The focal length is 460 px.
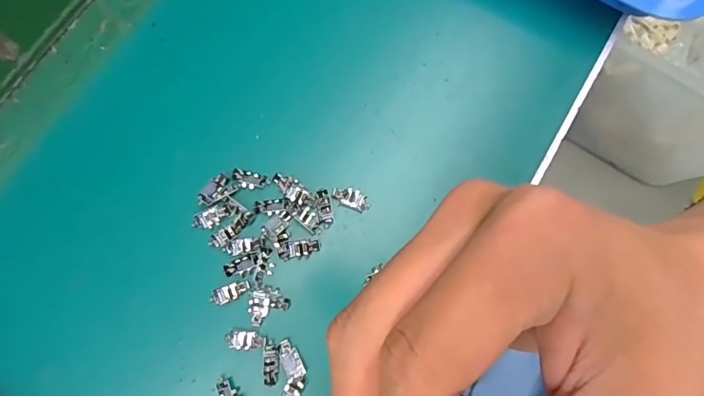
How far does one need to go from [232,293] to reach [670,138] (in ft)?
3.135

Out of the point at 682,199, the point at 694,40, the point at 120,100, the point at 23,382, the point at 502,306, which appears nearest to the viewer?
the point at 502,306

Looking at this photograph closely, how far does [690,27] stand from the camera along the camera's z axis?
2.897ft

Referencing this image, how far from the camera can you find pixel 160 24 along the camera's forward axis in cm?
34.1

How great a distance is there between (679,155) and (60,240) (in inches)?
42.67

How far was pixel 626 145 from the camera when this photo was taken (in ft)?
3.336

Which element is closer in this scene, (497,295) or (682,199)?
(497,295)

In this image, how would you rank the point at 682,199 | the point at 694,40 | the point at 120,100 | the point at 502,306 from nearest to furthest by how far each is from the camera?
1. the point at 502,306
2. the point at 120,100
3. the point at 694,40
4. the point at 682,199

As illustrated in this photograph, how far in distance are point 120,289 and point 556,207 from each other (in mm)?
311

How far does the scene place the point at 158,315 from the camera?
0.330m

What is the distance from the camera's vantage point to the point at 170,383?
0.318m

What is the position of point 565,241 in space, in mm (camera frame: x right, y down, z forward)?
(47, 10, 101)

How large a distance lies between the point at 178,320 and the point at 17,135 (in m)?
0.169

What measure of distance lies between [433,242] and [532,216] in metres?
0.028

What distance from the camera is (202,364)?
327 mm

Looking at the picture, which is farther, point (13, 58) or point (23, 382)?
point (13, 58)

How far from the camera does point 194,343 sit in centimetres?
33.2

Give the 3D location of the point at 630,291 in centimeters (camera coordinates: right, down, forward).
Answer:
(6.5, 2.2, 10.6)

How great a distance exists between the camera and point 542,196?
0.106m

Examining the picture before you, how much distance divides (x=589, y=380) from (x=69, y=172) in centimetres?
33.5

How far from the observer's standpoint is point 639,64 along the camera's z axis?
79.2cm

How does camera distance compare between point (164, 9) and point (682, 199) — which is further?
point (682, 199)

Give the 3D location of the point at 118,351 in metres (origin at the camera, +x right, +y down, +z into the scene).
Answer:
(-0.159, 0.105, 0.313)
